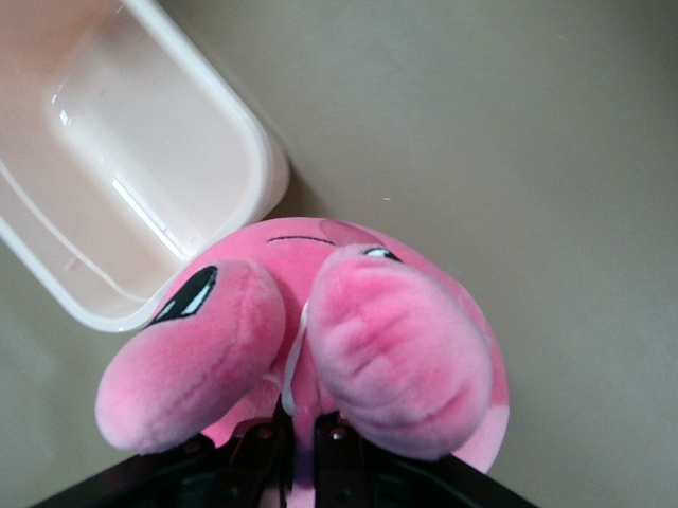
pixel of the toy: (392, 349)
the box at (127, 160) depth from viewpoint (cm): 47
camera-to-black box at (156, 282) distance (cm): not in view
